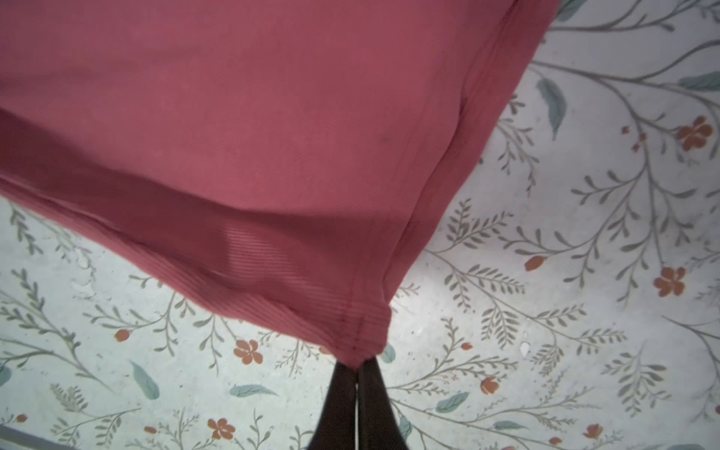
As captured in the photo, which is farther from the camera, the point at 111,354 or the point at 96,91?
the point at 111,354

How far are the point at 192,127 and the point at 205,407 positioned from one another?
167mm

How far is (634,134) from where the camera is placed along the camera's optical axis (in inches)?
4.93

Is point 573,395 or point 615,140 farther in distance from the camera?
point 573,395

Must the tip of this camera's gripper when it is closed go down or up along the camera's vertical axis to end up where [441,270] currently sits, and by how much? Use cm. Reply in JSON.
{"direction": "up", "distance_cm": 2.3}

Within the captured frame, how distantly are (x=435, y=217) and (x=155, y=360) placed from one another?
0.191 m

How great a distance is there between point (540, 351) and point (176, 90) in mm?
237

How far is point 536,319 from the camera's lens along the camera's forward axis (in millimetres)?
149

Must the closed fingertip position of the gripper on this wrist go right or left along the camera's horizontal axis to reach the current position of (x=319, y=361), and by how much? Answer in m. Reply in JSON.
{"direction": "left", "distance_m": 0.023}

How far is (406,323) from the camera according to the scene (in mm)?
151

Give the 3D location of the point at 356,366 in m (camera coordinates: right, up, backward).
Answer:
(-0.001, -0.044, -0.080)

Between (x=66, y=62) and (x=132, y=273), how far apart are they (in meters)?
0.100

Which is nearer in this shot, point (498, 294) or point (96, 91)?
point (96, 91)

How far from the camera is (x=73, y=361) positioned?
160 mm

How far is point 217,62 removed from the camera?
0.361 feet

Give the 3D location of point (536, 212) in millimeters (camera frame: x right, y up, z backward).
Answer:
(95, 3, -135)

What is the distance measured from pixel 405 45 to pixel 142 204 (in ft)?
0.469

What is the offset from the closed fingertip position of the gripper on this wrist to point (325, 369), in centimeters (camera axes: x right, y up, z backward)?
(-1.9, -3.9, -6.5)

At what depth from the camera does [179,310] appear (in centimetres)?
15.0

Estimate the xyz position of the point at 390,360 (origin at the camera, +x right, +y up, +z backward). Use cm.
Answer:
(2.0, -8.3, -15.7)

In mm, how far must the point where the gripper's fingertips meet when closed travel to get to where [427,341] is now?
76

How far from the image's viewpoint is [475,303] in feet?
0.484

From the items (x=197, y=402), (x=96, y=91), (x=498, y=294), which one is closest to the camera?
(x=96, y=91)

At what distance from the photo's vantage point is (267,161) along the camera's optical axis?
0.120 m

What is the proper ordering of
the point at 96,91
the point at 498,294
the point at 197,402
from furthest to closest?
the point at 197,402 → the point at 498,294 → the point at 96,91

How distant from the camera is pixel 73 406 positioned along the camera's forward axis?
16.8 cm

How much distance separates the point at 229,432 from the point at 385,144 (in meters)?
0.204
